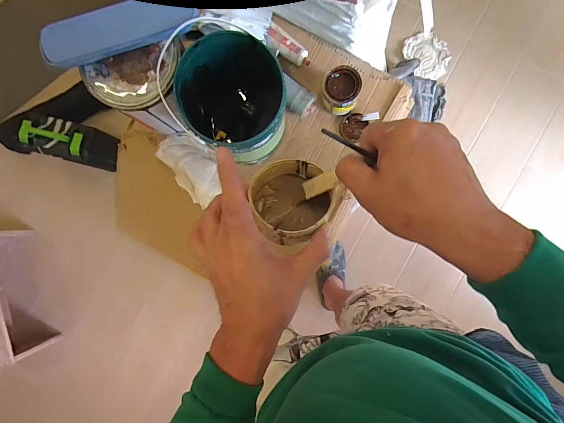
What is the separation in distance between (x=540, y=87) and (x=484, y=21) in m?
0.320

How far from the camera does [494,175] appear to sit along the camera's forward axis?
1.235 m

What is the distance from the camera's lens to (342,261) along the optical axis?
119.9cm

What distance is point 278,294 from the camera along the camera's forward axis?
11.37 inches

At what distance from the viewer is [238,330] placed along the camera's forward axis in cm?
28.6

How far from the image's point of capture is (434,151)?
235 millimetres

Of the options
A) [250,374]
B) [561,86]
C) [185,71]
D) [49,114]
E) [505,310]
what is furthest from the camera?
[561,86]

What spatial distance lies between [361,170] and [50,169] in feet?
4.598

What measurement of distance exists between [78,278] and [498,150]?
5.764 feet

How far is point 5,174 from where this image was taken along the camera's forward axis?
1.257 m

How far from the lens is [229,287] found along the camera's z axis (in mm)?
290

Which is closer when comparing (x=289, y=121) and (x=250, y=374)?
(x=250, y=374)

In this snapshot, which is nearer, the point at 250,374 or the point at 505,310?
the point at 505,310

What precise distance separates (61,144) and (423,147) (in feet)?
3.778

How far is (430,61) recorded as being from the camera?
3.939ft

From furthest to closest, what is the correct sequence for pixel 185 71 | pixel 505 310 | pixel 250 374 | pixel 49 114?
1. pixel 49 114
2. pixel 185 71
3. pixel 250 374
4. pixel 505 310

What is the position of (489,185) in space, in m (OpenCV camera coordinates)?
(0.793, -0.100, 1.241)

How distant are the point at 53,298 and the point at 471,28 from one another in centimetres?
194.0

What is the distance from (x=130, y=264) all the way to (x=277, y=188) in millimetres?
1327

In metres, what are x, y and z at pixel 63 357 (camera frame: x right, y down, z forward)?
(-0.956, 0.640, 1.419)

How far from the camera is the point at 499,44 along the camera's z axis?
119.6cm

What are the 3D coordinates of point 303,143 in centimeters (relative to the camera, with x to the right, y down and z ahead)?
(4.5, -14.5, 69.3)

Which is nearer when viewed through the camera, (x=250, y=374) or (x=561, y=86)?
(x=250, y=374)
